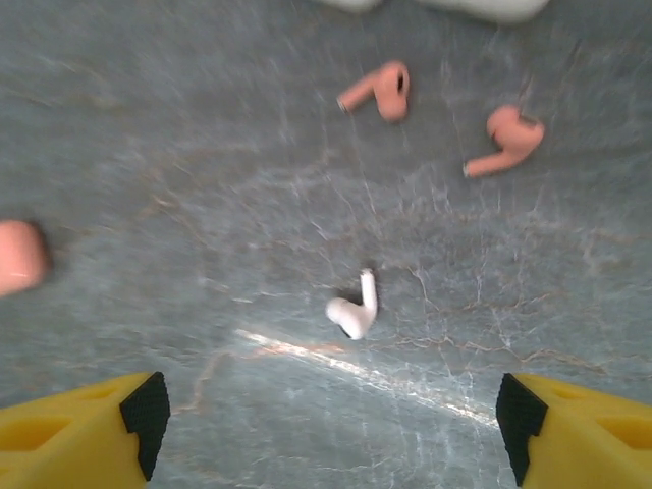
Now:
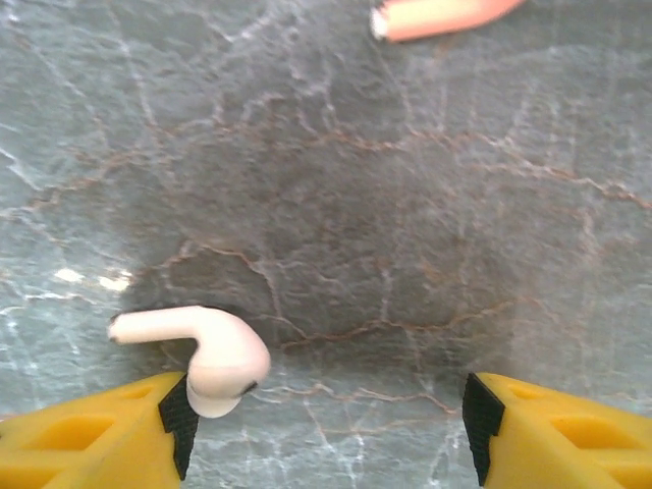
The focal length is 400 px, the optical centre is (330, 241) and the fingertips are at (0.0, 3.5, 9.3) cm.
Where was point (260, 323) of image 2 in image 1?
[416, 302]
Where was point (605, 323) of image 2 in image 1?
[612, 308]
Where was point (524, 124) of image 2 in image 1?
[541, 204]
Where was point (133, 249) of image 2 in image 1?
[362, 265]
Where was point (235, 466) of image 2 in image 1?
[401, 385]
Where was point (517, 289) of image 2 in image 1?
[551, 287]
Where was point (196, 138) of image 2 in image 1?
[391, 217]
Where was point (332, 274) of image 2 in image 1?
[451, 277]
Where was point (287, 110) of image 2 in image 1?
[429, 204]
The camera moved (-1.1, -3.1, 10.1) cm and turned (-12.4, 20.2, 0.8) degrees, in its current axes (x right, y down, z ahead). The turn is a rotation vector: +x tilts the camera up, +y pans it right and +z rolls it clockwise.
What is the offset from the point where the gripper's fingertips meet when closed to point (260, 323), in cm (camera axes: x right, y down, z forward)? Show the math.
Same point in image 1: (416, 302)
Lens distortion: small
Without the rotation = (416, 302) rotated by (12.4, -20.2, -0.8) degrees = (273, 214)
Disparity in y = 214 − 323 = -109 px
Pixels from centre = 214 − 241 = -27 px
Depth = (focal length × move down − pixels from centre × move ahead) ÷ disparity = (400 × (-3.1) − (-27) × 10.1) ÷ (-109) = (-1240 − (-272.7)) ÷ (-109) = -967.3 ÷ (-109) = 8.9 cm
Right of the camera = (x − centre x) × depth ÷ focal length = (260 − 330) × 8.9 ÷ 400 = -1.6 cm
Down from the camera = (y − centre y) × depth ÷ focal length = (323 − 241) × 8.9 ÷ 400 = 1.8 cm
From the fingertips = (right, down, depth) − fingertips = (-1.6, 1.8, 8.9) − (0.0, 3.5, 9.3) = (-1.6, -1.7, -0.4) cm
If I closed now, would that point be between the fingertips? maybe
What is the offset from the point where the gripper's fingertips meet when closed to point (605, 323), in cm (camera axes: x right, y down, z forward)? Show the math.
Same point in image 1: (612, 308)
Lens distortion: small
Without the rotation = (612, 308) rotated by (12.4, -20.2, -0.8) degrees = (435, 214)
Disparity in x = 435 − 605 = -170 px
Pixels from centre = 435 − 330 = 105 px
Depth = (focal length × move right − pixels from centre × move ahead) ÷ disparity = (400 × (-1.1) − 105 × 10.1) ÷ (-170) = (-440 − 1060.5) ÷ (-170) = -1500.5 ÷ (-170) = 8.8 cm
Right of the camera = (x − centre x) × depth ÷ focal length = (605 − 330) × 8.8 ÷ 400 = 6.0 cm
Down from the camera = (y − centre y) × depth ÷ focal length = (323 − 241) × 8.8 ÷ 400 = 1.8 cm
From the fingertips = (right, down, depth) − fingertips = (6.0, 1.8, 8.8) − (0.0, 3.5, 9.3) = (6.0, -1.7, -0.5) cm
If I closed now, would that point be between the fingertips? no
